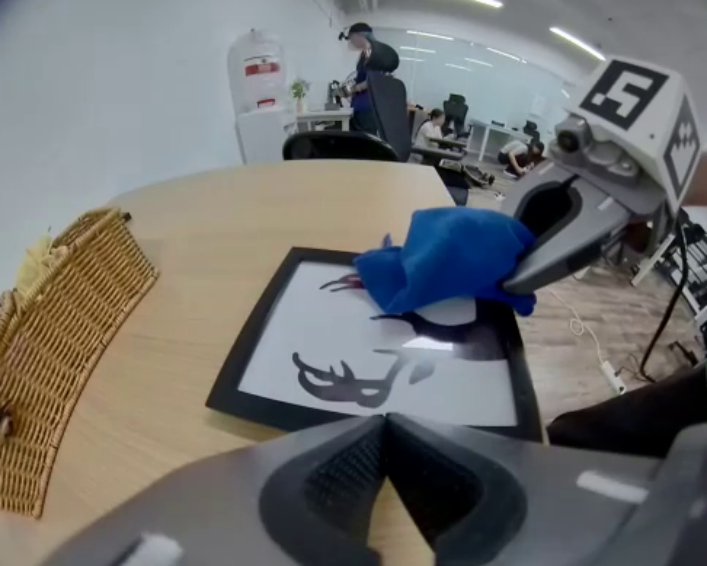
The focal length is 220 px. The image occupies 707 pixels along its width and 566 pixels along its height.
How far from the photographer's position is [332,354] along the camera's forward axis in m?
0.136

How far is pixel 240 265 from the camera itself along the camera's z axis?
0.711 feet

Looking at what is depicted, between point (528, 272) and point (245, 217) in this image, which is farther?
point (245, 217)

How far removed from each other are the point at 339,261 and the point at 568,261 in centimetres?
17.8

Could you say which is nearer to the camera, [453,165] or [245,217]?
[245,217]

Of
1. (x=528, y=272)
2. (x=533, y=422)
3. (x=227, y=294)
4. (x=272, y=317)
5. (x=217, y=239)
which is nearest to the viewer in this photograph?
(x=533, y=422)

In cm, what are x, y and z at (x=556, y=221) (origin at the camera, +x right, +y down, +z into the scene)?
(16.7, -5.7, 13.9)

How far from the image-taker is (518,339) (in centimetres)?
13.3

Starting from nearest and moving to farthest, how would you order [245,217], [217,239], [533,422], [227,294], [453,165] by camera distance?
1. [533,422]
2. [227,294]
3. [217,239]
4. [245,217]
5. [453,165]

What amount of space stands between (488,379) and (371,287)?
10.3 centimetres

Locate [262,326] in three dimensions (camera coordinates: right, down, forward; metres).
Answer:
(-0.067, 0.031, 0.153)

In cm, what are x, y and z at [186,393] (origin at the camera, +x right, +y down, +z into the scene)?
(-11.9, 7.3, 12.3)

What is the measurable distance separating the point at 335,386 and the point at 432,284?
0.290ft

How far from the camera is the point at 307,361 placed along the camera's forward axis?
133 millimetres

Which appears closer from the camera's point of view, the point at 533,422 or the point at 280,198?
the point at 533,422

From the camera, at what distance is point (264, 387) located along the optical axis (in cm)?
12.0

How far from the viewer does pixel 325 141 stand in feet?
2.165

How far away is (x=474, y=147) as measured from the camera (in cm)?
360.7

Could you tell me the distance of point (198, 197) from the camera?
1.226 feet

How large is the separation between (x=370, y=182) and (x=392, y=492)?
40.1 cm

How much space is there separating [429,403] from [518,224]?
0.135m

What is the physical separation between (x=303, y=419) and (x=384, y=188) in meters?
0.343

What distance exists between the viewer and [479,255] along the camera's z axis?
12.7 centimetres
